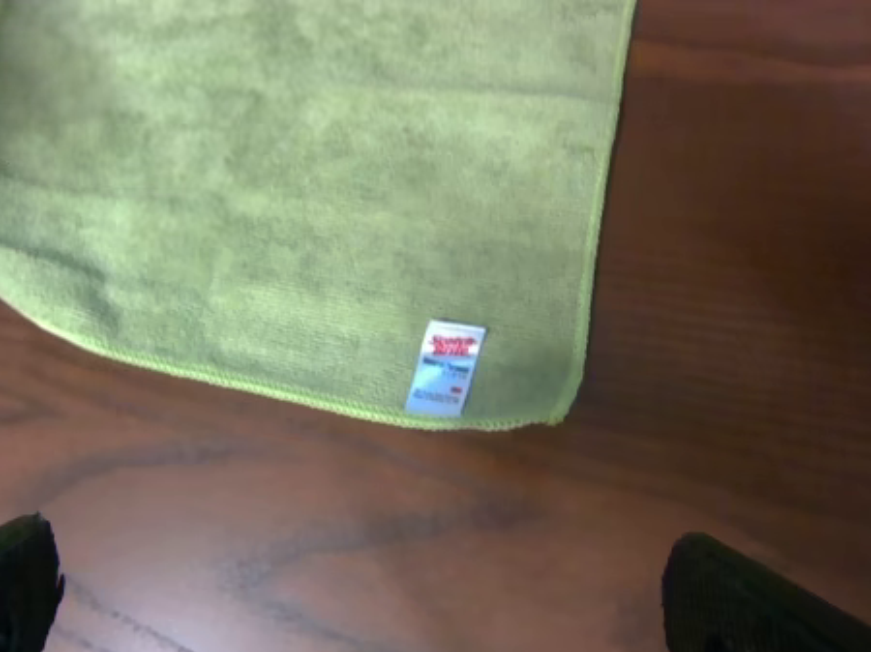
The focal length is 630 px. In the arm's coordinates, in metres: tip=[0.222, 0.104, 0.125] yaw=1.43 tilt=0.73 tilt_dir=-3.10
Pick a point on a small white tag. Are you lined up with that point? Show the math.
Small white tag: pixel (451, 339)
Spot straight below the gripper: (418, 549)
Gap right in the picture ≈ 0.015 m
Gap up in the picture ≈ 0.076 m
Picture right, in the arm's axes = (cos(yaw), sin(yaw)) = (cos(1.43), sin(1.43)) = (0.140, 0.990)
Picture up, in the arm's axes = (-sin(yaw), cos(yaw)) = (-0.990, 0.140)
Move = gap right × picture right + gap up × picture up = 0.015 × (0.140, 0.990) + 0.076 × (-0.990, 0.140) = (-0.073, 0.025) m
Target = tip + move = (0.222, 0.104) + (-0.073, 0.025) = (0.149, 0.129) m
Distance to move = √((-0.073)² + 0.025²) = 0.077 m
Lined up (within 0.02 m)? 0.077 ≥ 0.02, so no
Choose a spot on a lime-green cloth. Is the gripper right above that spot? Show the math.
Lime-green cloth: pixel (244, 182)
Spot straight below the gripper: (418, 549)
Gap right in the picture ≈ -0.070 m
Gap up in the picture ≈ 0.148 m
Picture right, in the arm's axes = (cos(yaw), sin(yaw)) = (cos(1.43), sin(1.43)) = (0.140, 0.990)
Picture up, in the arm's axes = (-sin(yaw), cos(yaw)) = (-0.990, 0.140)
Move = gap right × picture right + gap up × picture up = -0.070 × (0.140, 0.990) + 0.148 × (-0.990, 0.140) = (-0.156, -0.049) m
Target = tip + move = (0.222, 0.104) + (-0.156, -0.049) = (0.066, 0.055) m
Distance to move = √((-0.156)² + (-0.049)²) = 0.164 m
Lined up (within 0.02 m)? 0.164 ≥ 0.02, so no
